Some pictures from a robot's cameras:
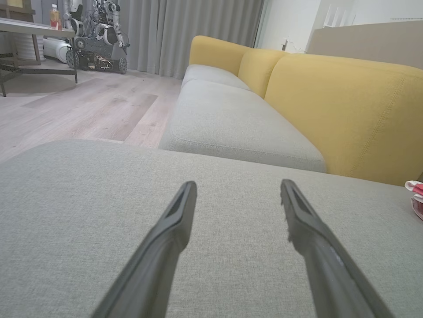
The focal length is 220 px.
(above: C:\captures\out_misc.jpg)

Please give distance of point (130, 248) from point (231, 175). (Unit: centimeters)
It's about 22.0 cm.
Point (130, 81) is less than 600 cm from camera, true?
Yes
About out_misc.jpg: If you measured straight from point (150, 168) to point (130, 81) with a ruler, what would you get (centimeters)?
Straight line: 271.6 cm.
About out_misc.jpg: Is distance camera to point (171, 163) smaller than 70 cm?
Yes
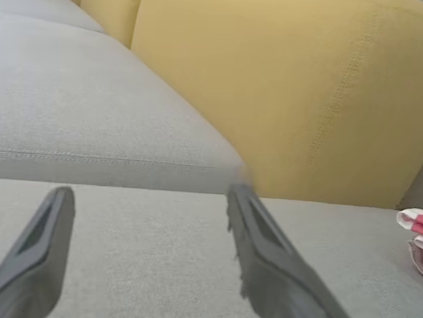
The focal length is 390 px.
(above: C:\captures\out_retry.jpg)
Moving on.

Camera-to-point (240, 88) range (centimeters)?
Maybe 86.9 cm.
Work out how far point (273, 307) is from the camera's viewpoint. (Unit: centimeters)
Close to 8.1 cm.
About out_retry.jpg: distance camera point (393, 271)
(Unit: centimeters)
43.7 cm from the camera.
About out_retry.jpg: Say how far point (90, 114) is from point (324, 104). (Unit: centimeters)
The distance is about 39.0 cm.
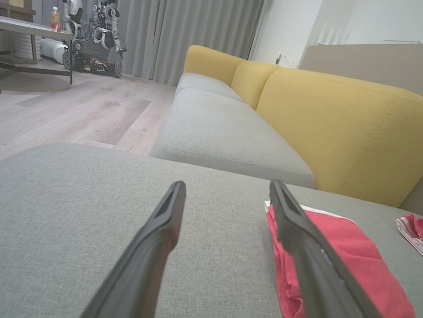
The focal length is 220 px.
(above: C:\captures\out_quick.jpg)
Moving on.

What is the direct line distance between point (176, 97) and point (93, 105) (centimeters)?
The distance is about 87.4 cm.
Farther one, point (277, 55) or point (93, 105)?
Point (277, 55) is the farther one.
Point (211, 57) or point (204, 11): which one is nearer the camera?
Point (211, 57) is the nearer one.
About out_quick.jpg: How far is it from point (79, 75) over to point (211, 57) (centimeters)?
156.7 cm
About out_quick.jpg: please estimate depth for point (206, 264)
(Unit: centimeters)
24.7 cm.
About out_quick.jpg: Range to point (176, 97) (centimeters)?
It's 131.6 cm away.
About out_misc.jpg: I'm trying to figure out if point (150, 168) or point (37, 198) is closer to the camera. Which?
Point (37, 198) is nearer.
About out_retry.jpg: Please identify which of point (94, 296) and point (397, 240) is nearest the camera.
Point (94, 296) is closest.
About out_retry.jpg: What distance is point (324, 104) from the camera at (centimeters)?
Around 68.9 cm.
